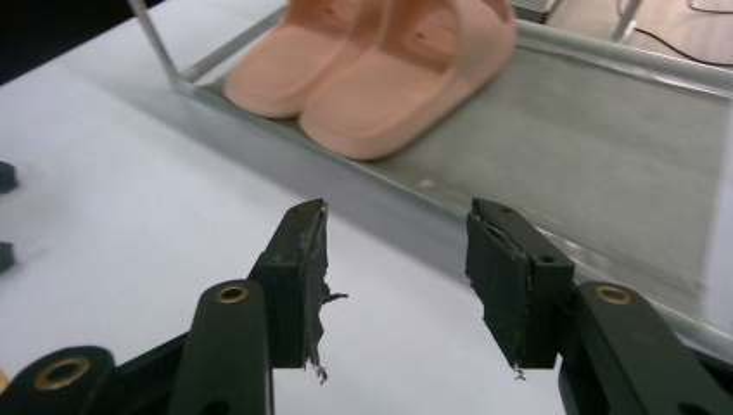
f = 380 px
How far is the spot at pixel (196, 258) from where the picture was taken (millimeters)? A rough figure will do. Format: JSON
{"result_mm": 260}
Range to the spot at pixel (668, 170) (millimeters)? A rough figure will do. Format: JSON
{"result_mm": 280}
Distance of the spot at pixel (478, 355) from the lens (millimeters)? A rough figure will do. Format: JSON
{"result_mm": 213}
